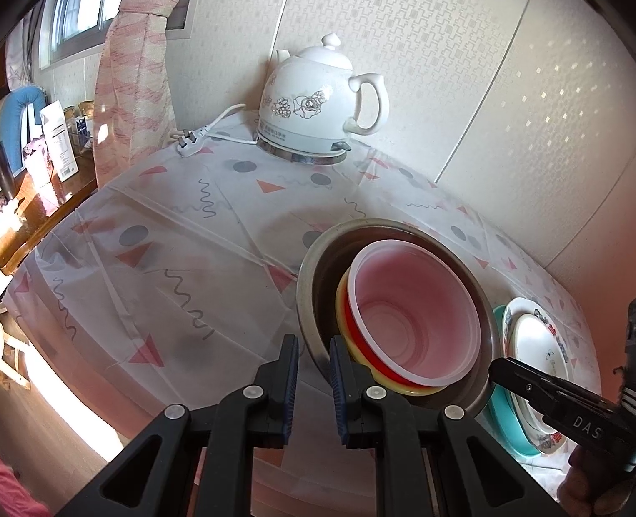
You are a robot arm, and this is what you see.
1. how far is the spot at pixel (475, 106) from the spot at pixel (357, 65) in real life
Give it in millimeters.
Just about 223 millimeters.
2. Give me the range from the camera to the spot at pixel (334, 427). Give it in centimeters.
About 14.7 centimeters.
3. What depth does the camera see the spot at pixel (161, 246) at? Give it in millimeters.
That's 201 millimeters.
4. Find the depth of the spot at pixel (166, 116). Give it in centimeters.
40.8 centimeters.
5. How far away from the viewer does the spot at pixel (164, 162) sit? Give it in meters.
About 0.282 meters.
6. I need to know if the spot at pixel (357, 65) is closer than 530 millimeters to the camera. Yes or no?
yes
